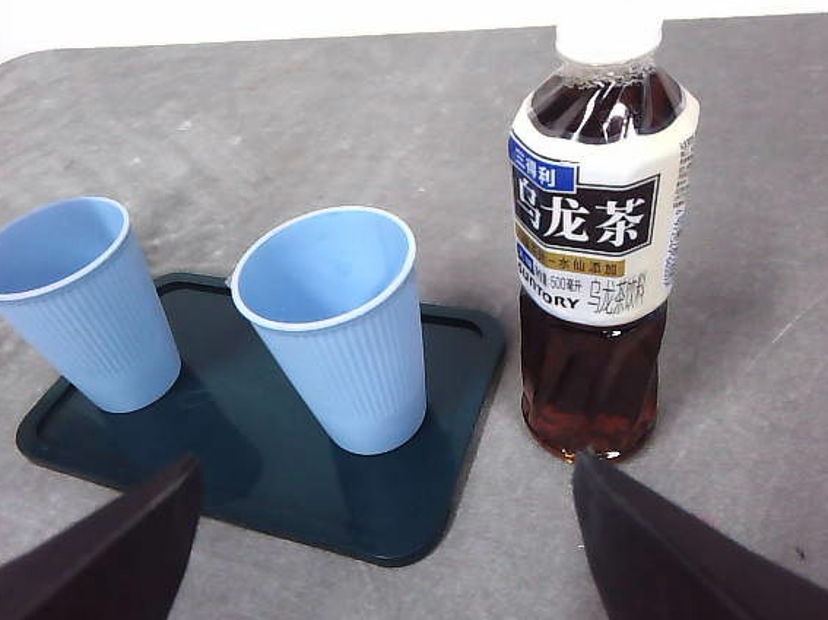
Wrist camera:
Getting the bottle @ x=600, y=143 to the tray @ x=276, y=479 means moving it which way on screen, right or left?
left
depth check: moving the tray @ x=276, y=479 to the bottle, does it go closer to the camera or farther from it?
closer
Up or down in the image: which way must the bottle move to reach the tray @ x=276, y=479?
down
